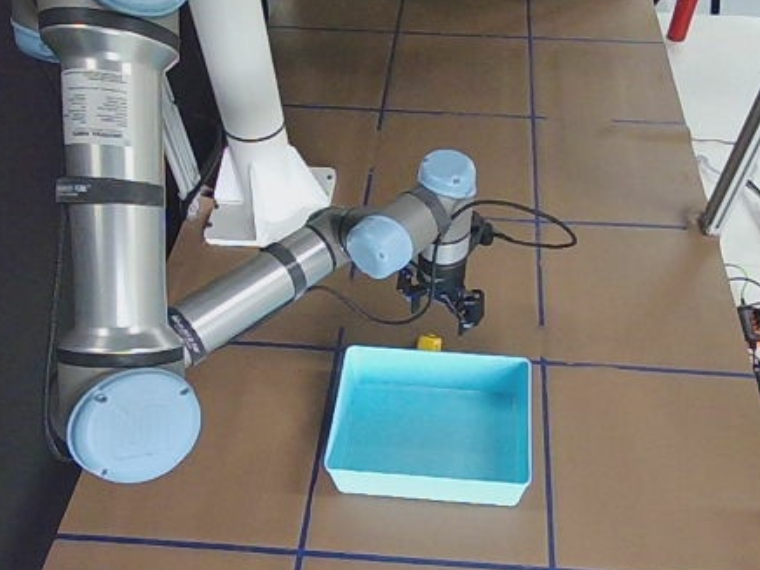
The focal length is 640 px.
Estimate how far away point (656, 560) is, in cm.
101.6
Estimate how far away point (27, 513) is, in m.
1.122
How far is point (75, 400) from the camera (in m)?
0.598
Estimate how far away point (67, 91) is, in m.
0.567
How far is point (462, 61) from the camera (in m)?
1.860
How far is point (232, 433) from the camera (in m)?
1.149
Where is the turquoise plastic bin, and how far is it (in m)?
(440, 426), 1.153 m
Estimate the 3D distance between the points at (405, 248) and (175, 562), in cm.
61.9
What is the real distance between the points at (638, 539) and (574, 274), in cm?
58.7
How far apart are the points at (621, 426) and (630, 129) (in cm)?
90.0
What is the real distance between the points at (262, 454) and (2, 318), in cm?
45.1
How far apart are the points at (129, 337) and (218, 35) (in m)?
0.746
